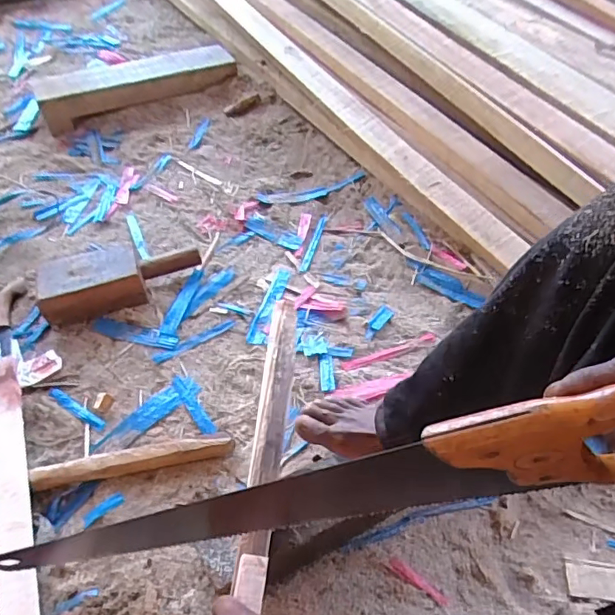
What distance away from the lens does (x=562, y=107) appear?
1104mm

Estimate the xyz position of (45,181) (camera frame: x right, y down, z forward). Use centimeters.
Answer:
(-61.9, -28.7, 128.9)

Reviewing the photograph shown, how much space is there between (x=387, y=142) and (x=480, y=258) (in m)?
0.355

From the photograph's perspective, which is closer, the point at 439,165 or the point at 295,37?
the point at 439,165

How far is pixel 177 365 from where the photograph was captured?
0.888 m

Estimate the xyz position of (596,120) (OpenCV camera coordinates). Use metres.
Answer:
(0.605, -0.381, 1.074)

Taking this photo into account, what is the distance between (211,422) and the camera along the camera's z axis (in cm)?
80.3

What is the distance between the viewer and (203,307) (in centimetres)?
97.3

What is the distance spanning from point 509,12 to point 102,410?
149.2 cm

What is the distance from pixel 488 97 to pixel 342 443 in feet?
2.911

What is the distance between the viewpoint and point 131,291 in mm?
960

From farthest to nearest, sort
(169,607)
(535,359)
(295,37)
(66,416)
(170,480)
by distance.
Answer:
(295,37) > (66,416) > (170,480) > (169,607) > (535,359)

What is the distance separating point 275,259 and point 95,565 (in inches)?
25.25

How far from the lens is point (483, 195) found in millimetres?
1024

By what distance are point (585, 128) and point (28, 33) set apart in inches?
69.15

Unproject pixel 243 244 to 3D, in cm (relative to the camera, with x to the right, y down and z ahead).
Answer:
(-13.3, -12.7, 111.9)

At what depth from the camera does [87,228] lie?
1.165m

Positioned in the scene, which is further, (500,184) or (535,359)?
(500,184)

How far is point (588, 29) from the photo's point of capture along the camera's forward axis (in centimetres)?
137.7

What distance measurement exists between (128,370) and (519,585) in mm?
694

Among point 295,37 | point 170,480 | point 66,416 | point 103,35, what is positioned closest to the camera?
point 170,480

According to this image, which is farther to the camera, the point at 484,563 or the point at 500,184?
the point at 500,184

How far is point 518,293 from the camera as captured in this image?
407mm
